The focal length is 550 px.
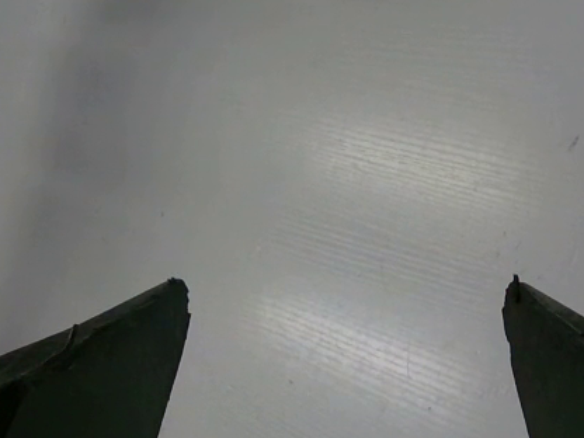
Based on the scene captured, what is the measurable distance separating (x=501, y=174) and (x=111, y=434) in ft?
0.904

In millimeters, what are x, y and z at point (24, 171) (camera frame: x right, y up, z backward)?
(-277, 49, -614)

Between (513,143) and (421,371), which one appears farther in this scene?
(421,371)

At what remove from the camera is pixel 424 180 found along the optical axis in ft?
1.157

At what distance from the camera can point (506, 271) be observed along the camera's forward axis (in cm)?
31.7

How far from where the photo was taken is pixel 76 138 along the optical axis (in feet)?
1.862

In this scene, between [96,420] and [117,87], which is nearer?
[96,420]

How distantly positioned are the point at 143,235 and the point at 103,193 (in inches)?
2.74

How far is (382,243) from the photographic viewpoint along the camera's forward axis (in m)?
0.367

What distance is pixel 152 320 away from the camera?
131mm

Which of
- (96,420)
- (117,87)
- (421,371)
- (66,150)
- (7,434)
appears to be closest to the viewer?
(7,434)

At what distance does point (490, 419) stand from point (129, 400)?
0.262m

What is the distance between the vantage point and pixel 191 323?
461 mm

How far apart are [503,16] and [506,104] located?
0.057m

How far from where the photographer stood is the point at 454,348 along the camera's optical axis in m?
0.332

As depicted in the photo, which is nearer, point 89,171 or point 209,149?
point 209,149

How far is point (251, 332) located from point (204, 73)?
217 millimetres

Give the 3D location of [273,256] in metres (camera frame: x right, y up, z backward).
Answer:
(-0.013, -0.028, -0.419)

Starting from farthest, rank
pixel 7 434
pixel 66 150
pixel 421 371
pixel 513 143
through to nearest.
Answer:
1. pixel 66 150
2. pixel 421 371
3. pixel 513 143
4. pixel 7 434

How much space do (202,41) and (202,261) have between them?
0.608ft

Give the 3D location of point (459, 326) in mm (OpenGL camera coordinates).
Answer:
(104, -67, -332)

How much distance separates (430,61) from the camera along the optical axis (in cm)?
35.6

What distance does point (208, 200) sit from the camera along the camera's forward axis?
0.461 metres
